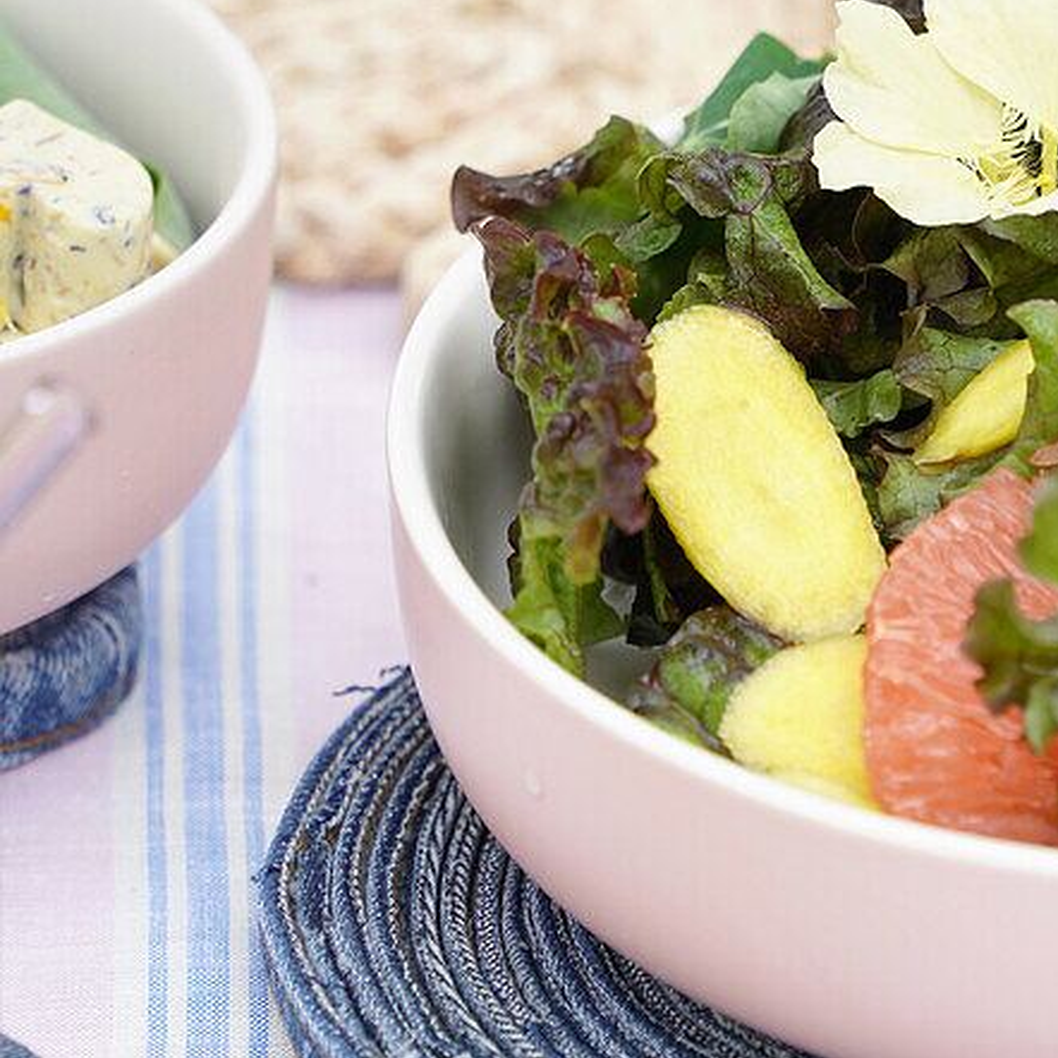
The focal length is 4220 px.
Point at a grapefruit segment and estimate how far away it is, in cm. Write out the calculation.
Position in the image: (944, 680)
Opposite edges: (946, 501), (973, 829)
Size in the image = sqrt((973 - 946)^2 + (829 - 501)^2) = 329 px
Physical size: about 4.0 cm
Depth = focal length * physical size / size in the image = 4220 * 4.0 / 329 = 51.3 cm
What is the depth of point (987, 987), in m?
0.503
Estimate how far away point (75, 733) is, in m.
0.618
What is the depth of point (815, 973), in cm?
51.2
